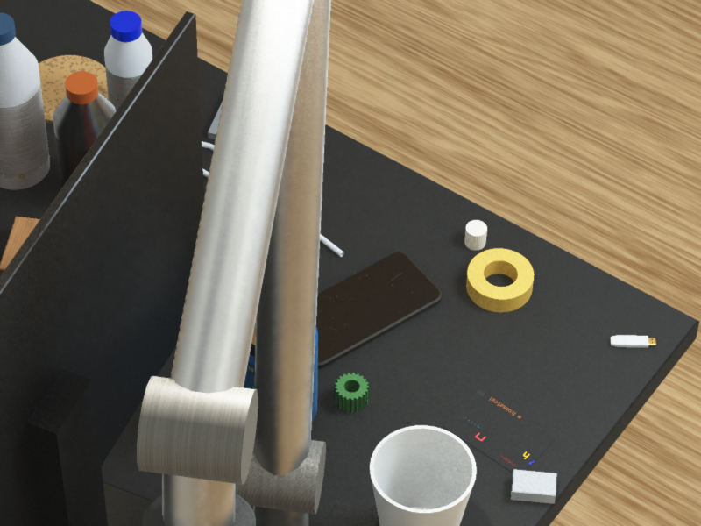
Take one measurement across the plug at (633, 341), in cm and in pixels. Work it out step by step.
Real size ≈ 4.1 cm
Opposite edges: (611, 340), (655, 342)
Size in pixels = √((655 - 611)² + (342 - 340)²) = 44 px
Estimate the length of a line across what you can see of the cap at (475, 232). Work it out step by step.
Real size ≈ 2.8 cm
Opposite edges: (474, 250), (477, 220)
Size in pixels = √((477 - 474)² + (250 - 220)²) = 30 px
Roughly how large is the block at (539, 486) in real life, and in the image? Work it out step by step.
Real size ≈ 3.8 cm
Opposite edges: (511, 484), (555, 488)
Size in pixels = √((555 - 511)² + (488 - 484)²) = 44 px
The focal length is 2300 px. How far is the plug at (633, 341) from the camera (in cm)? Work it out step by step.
Distance = focal length · real size / size in pixels = 2300 · 4.1 / 44 = 214.3 cm
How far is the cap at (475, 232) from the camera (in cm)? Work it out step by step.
Distance = focal length · real size / size in pixels = 2300 · 2.8 / 30 = 214.7 cm
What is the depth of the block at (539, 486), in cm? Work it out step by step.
Distance = focal length · real size / size in pixels = 2300 · 3.8 / 44 = 198.6 cm
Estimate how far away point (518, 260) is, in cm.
214.9
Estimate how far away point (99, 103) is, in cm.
212.6
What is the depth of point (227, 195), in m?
1.40
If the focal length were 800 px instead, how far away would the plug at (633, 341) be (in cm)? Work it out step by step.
Distance = focal length · real size / size in pixels = 800 · 4.1 / 44 = 74.5 cm
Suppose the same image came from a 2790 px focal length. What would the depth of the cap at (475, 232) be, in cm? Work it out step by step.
Distance = focal length · real size / size in pixels = 2790 · 2.8 / 30 = 260.4 cm
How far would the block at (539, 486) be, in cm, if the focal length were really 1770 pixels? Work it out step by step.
Distance = focal length · real size / size in pixels = 1770 · 3.8 / 44 = 152.9 cm
